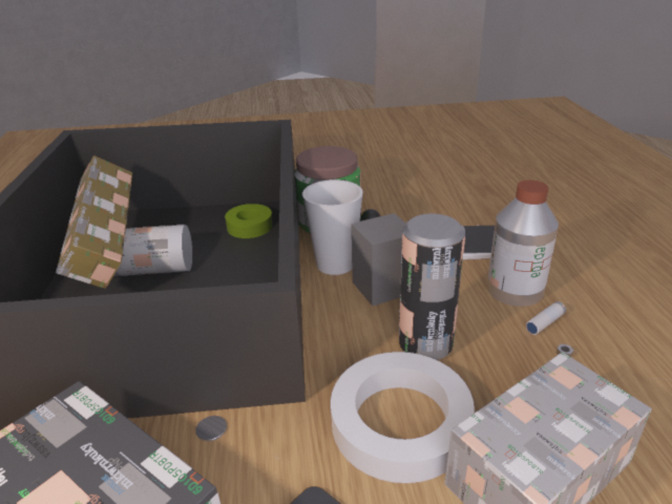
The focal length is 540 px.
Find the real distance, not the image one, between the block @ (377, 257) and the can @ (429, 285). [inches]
roughly 4.2 in
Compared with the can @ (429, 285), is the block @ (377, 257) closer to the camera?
nope
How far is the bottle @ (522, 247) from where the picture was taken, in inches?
roughly 21.2 in
